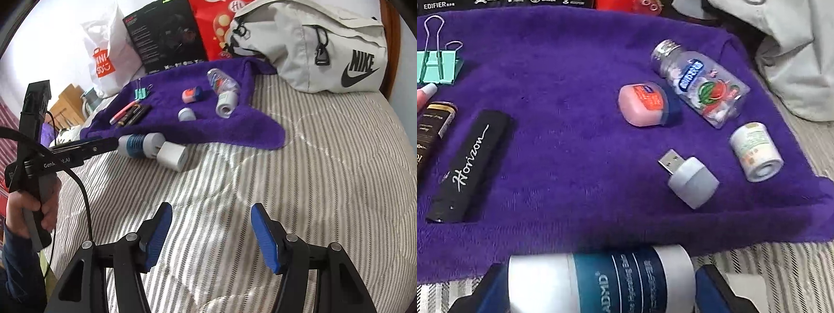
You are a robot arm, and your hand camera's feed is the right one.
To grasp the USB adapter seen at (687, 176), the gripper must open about 2.2 centimeters.
